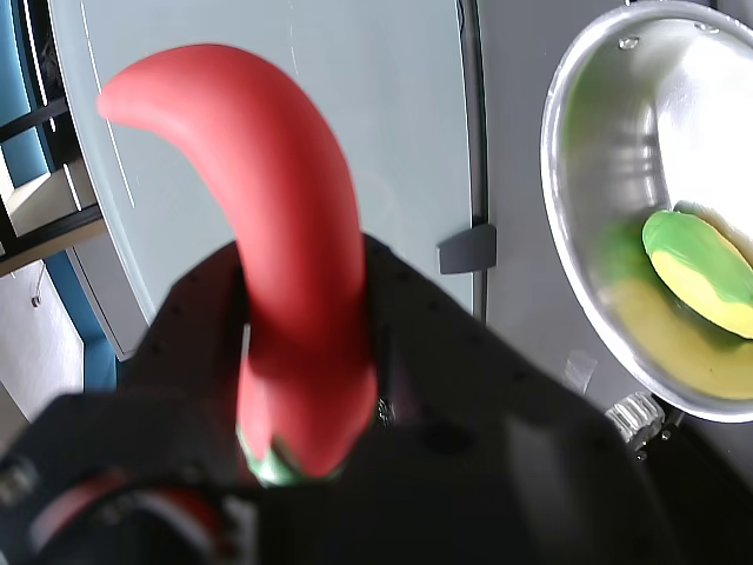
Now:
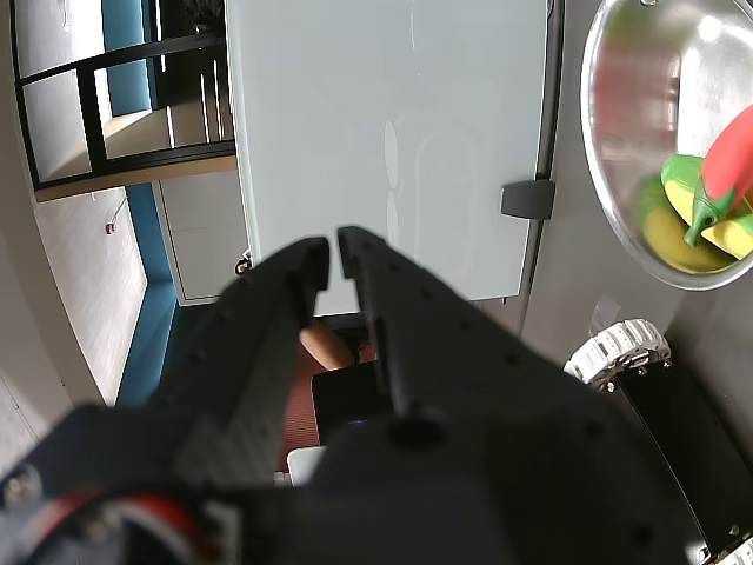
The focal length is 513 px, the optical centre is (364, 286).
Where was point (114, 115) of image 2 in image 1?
[16, 187]
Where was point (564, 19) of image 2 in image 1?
[480, 35]
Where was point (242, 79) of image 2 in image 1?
[118, 203]
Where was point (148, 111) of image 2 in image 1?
[47, 174]
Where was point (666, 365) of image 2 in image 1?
[665, 438]
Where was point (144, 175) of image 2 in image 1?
[57, 244]
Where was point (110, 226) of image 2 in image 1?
[35, 299]
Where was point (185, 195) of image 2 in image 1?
[100, 253]
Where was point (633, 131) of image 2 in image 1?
[604, 199]
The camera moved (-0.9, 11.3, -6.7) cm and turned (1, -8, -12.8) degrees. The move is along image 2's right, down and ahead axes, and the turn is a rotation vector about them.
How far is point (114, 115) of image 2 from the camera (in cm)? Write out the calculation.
In image 1: (16, 187)
Lens distortion: too large to triangulate
Depth by eye ≈ 316.4 cm
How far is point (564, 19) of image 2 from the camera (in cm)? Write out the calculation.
In image 1: (480, 35)
Lens distortion: too large to triangulate
Depth by eye ≈ 49.5 cm
